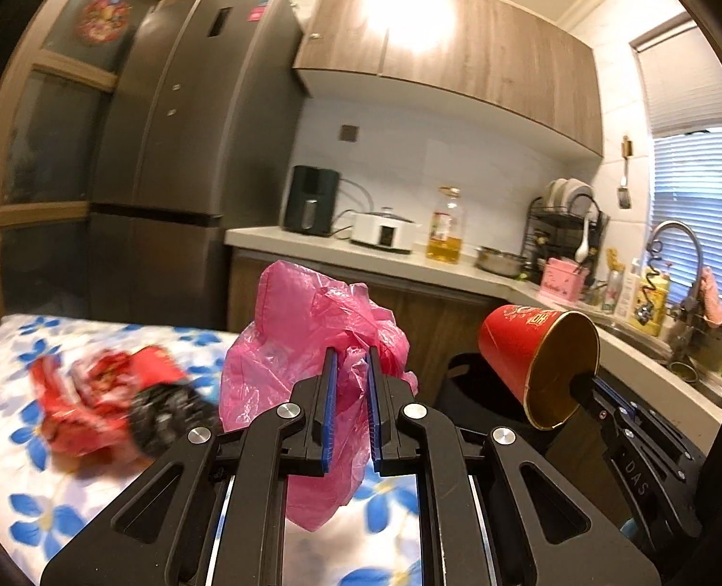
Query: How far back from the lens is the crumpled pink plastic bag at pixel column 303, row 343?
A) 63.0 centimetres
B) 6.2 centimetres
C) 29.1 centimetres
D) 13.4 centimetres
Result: D
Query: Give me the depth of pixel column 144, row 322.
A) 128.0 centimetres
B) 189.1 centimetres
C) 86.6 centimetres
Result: C
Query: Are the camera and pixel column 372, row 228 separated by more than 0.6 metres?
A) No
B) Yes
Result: B
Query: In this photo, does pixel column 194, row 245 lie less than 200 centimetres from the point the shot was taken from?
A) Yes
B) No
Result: A
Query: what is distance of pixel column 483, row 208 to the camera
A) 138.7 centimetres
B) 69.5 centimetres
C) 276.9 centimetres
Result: A
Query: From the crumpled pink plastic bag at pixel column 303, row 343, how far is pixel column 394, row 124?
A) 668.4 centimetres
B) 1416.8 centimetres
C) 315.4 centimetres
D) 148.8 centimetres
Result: D
